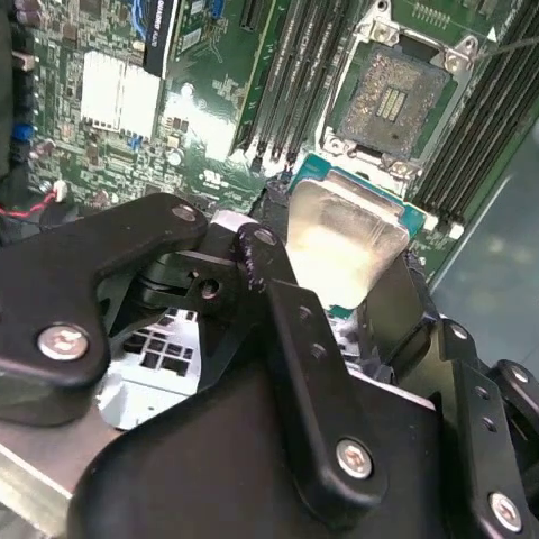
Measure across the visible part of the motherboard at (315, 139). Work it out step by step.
Physical size ≈ 32.6 cm
Opposite edges: (18, 139), (519, 139)
Size in the image = 519 − 18 = 501 px
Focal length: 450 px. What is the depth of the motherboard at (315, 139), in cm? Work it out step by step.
Depth = focal length × physical size ÷ size in the image = 450 × 32.6 ÷ 501 = 29.3 cm
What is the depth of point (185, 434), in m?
0.06
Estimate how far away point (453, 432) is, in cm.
8.2
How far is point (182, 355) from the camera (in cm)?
32.9
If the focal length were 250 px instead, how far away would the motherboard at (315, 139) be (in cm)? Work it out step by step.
Depth = focal length × physical size ÷ size in the image = 250 × 32.6 ÷ 501 = 16.3 cm
